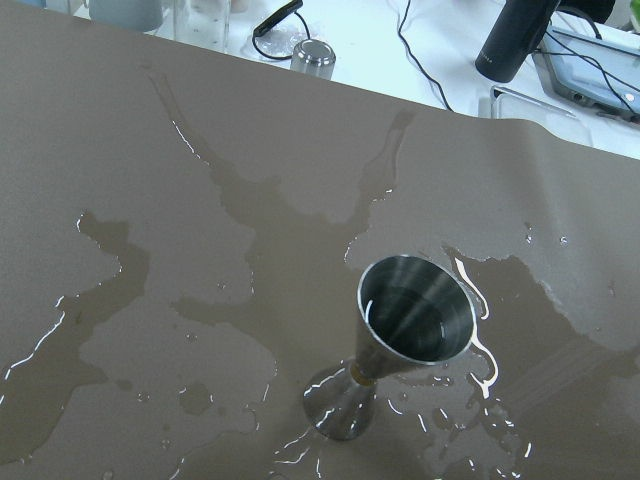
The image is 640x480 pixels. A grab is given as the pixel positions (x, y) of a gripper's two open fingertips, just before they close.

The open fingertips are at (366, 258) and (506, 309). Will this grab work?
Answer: No

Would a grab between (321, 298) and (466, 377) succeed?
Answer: Yes

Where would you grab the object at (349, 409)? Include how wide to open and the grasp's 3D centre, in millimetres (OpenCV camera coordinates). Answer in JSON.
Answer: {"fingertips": [[327, 290], [461, 393]], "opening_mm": 70, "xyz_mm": [30, 42, 199]}

